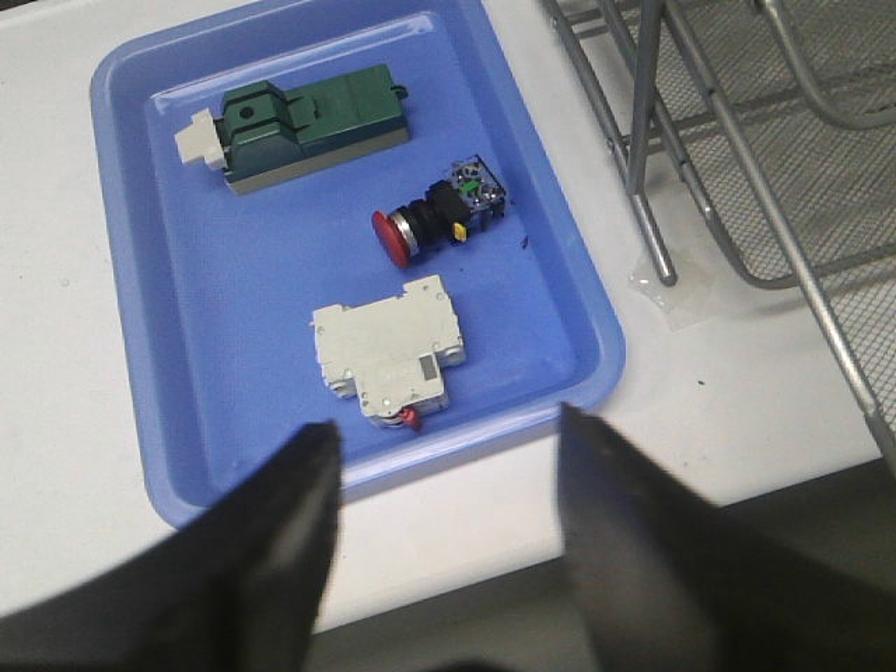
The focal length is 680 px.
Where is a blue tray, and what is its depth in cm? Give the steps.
Position in the image: (221, 273)
Edges: (116, 280), (566, 206)
Apparent size = √((566 - 116)² + (280 - 206)²) = 456 px
Physical size ≈ 26.1 cm
Distance from the camera = focal length · physical size / apparent size = 680 · 26.1 / 456 = 38.9 cm
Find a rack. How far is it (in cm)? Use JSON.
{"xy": [763, 119], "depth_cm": 42.1}
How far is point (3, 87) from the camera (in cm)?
49.2
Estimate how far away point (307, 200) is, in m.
0.436
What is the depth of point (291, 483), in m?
0.095
